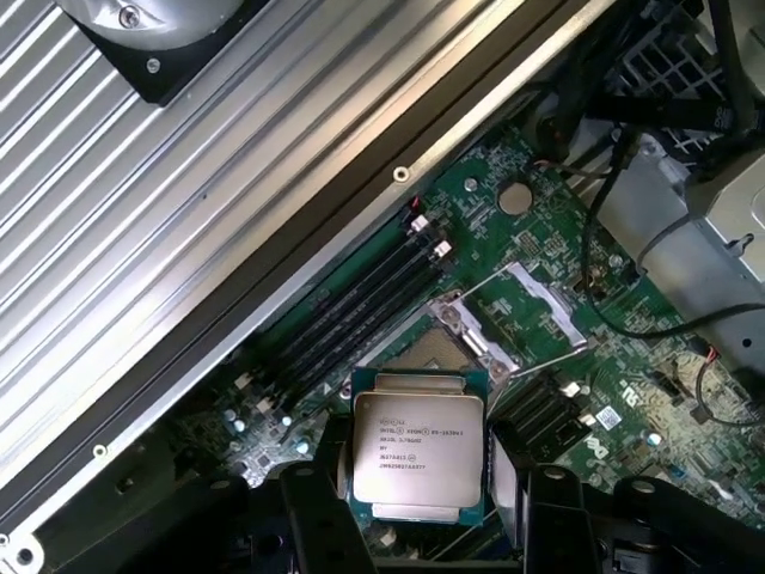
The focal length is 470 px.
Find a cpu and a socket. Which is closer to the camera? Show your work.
Cpu: pixel (417, 452), depth ≈ 13.7 cm
Socket: pixel (424, 349), depth ≈ 30.1 cm
Comparison: 13.7 < 30.1
Closer to the camera: cpu
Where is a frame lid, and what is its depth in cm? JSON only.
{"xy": [518, 312], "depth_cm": 29.9}
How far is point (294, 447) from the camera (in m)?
0.316
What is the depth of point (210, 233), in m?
0.333
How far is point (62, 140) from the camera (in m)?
0.336
